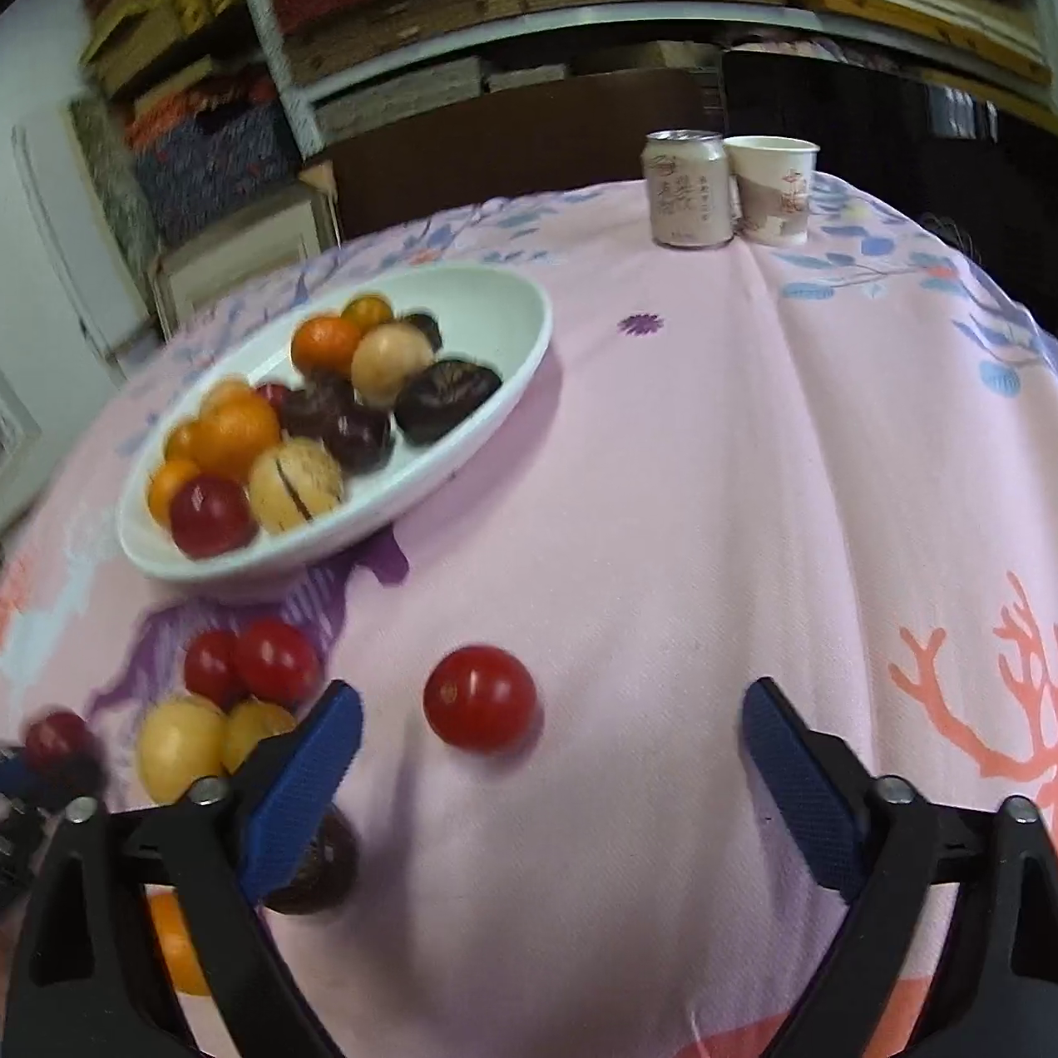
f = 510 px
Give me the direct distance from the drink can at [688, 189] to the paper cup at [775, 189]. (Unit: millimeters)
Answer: 66 mm
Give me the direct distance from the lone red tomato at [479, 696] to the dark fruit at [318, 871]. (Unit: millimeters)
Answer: 67 mm
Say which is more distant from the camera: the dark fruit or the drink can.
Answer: the drink can
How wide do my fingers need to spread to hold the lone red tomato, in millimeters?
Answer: 30 mm
